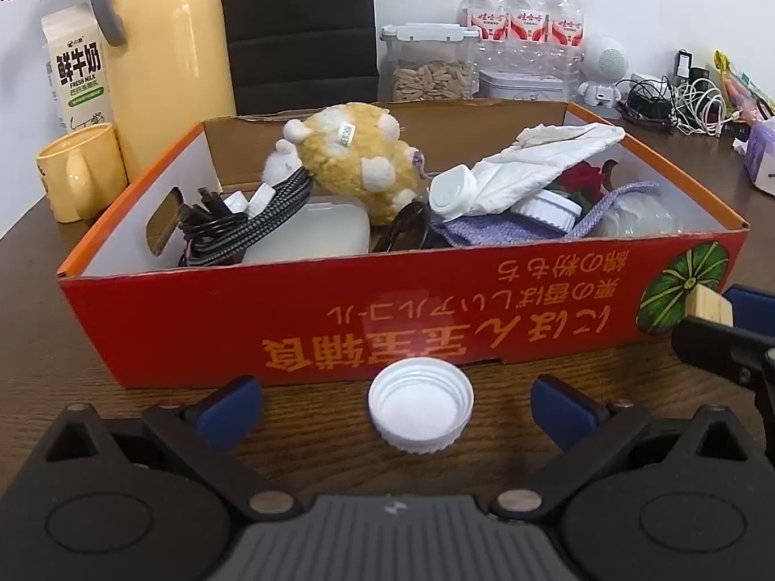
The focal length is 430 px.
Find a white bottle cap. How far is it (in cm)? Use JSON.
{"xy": [420, 410], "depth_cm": 15.7}
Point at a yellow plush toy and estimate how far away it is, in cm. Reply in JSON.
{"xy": [358, 159], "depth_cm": 21.4}
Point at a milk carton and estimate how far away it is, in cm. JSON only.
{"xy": [77, 66], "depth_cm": 35.8}
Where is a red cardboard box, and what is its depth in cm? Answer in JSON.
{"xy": [344, 315], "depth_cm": 15.8}
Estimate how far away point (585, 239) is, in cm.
14.9
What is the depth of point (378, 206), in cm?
24.9
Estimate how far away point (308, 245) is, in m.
0.205
